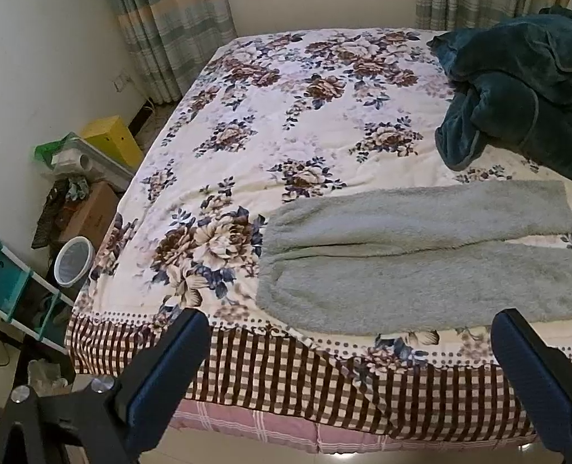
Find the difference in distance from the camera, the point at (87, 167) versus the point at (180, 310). 67.4 cm
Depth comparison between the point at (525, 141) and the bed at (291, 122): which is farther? The bed at (291, 122)
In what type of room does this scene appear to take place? A bedroom.
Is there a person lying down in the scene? No, there is no person lying down in the scene.
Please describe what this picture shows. A bed with a floral and checked cover holds a spread-out grey fabric item and a bunched dark teal blanket, with assorted household items on the floor to the left and dark gripper fingers at the lower edges.
